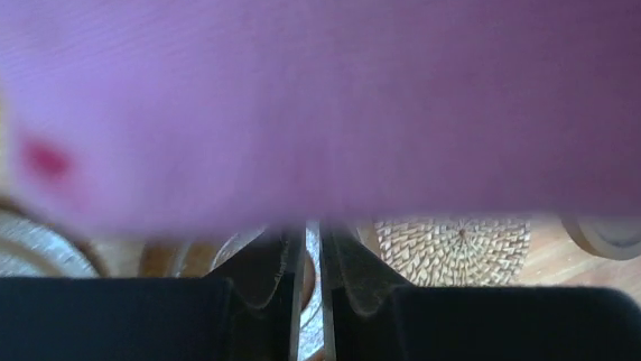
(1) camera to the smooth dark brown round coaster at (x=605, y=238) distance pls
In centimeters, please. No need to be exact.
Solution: 28 cm.
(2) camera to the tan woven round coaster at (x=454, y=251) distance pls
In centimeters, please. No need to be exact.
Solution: 24 cm.
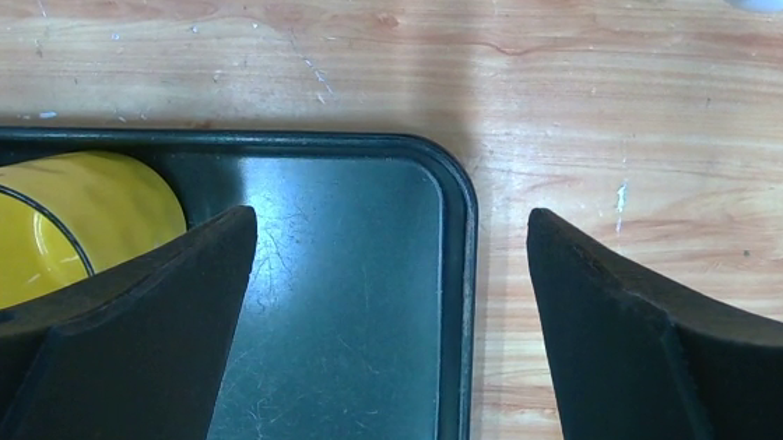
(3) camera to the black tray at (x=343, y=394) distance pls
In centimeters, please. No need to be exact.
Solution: 29 cm.
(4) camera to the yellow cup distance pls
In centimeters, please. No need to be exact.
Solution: 19 cm.
